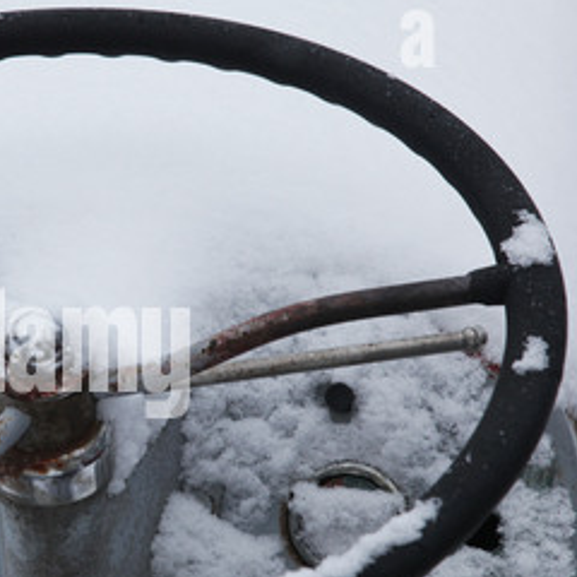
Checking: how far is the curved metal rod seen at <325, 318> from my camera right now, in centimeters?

74.8cm

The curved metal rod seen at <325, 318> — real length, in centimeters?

16.3cm

